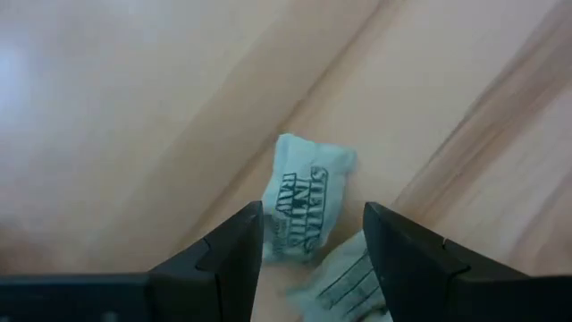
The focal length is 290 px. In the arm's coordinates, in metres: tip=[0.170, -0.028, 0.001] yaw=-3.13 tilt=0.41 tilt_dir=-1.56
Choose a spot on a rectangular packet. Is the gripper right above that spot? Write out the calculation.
Rectangular packet: pixel (302, 196)
Going straight down, the gripper lands at: (315, 214)
Gap right in the image ≈ -0.004 m
Gap up in the image ≈ 0.007 m
Image right, in the arm's axes = (cos(yaw), sin(yaw)) = (cos(-3.13), sin(-3.13)) = (-1.000, -0.012)
Image up, in the arm's axes = (-sin(yaw), cos(yaw)) = (0.012, -1.000)
Move = gap right × image right + gap up × image up = -0.004 × (-1.000, -0.012) + 0.007 × (0.012, -1.000) = (0.004, -0.007) m
Target = tip + move = (0.170, -0.028) + (0.004, -0.007) = (0.174, -0.035) m
Distance to move = √(0.004² + (-0.007)²) = 0.008 m
Lined up (within 0.02 m)? 0.008 < 0.02, so yes
